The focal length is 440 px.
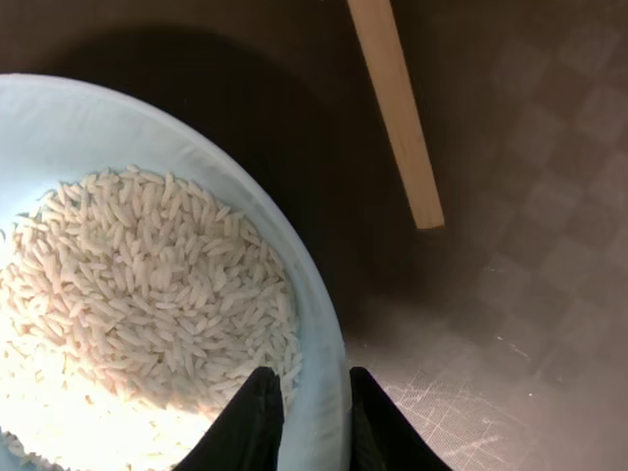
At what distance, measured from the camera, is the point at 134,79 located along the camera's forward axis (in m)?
0.12

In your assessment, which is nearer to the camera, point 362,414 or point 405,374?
point 362,414

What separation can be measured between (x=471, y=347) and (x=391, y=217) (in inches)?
1.66

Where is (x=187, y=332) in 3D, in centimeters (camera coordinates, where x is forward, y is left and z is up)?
(11.4, 3.3, -2.5)

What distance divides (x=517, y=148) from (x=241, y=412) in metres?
0.09

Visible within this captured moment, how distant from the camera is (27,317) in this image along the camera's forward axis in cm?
11.6

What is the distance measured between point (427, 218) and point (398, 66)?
1.59 inches

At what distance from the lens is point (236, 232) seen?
11.2 centimetres

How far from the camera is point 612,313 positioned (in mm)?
118

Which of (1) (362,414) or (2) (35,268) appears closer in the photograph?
(1) (362,414)

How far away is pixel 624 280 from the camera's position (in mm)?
117

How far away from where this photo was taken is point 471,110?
0.12 metres

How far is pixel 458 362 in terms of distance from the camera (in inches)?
4.80

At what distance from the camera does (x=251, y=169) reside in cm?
12.1

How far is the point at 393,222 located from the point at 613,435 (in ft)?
0.28

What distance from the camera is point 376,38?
0.11 metres

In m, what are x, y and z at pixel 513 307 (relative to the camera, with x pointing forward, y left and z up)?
(0.120, -0.054, -0.020)

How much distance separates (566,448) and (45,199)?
15.7 centimetres

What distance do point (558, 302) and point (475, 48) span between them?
0.232 feet

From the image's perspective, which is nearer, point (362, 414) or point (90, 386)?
point (362, 414)

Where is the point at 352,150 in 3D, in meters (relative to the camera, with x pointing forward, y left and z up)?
(0.119, -0.010, 0.023)
